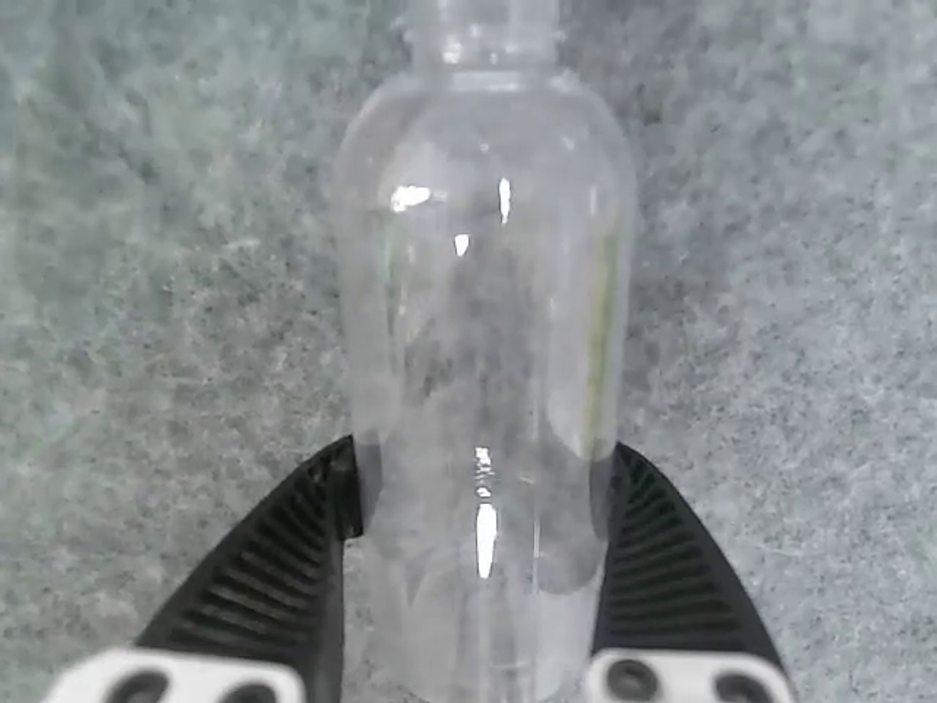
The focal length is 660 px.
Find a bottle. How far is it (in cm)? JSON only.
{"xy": [486, 179], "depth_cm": 11.9}
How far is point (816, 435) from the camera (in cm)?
15.1
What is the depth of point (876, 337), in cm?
14.8
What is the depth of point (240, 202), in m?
0.127
